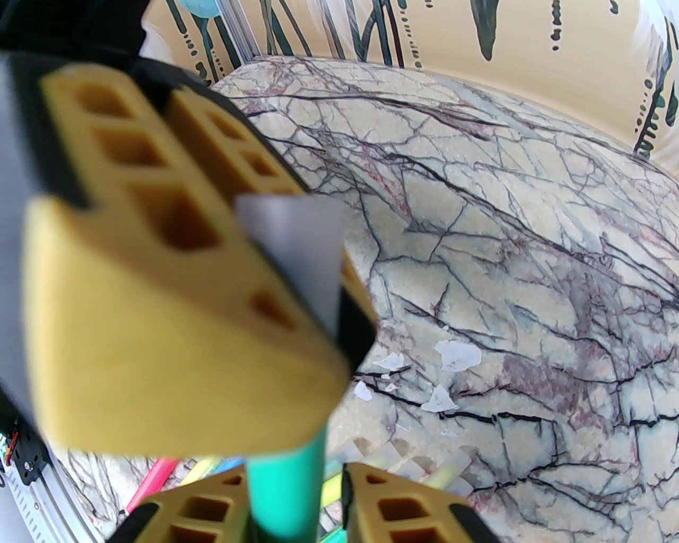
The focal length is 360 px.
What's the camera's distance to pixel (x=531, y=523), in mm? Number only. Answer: 152
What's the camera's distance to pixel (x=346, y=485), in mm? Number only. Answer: 74
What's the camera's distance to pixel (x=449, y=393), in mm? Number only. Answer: 225
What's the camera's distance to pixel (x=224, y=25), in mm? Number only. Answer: 616
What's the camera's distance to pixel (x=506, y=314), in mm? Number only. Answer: 241
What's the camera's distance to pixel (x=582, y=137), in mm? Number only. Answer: 311
